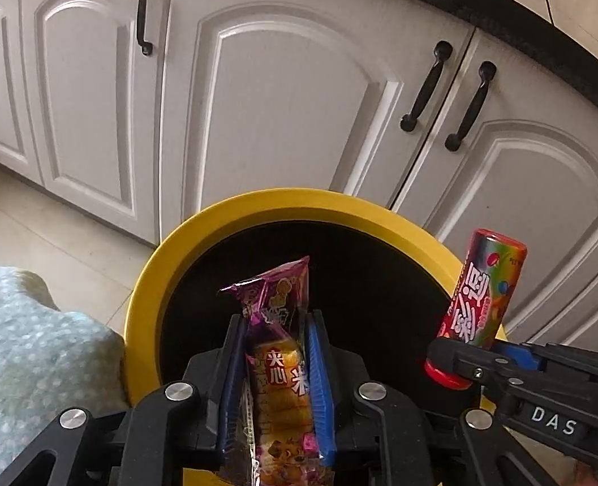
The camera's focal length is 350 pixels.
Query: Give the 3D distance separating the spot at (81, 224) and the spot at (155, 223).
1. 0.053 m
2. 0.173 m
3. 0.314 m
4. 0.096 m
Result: 3
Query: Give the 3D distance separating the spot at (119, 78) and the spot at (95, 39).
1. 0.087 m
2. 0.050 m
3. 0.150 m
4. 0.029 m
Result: 1
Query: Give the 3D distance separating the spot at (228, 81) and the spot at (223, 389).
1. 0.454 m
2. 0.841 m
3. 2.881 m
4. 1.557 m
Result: 1
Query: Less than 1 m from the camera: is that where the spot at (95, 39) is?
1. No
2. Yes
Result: 2
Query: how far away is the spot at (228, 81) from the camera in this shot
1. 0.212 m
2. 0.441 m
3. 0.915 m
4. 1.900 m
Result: 2
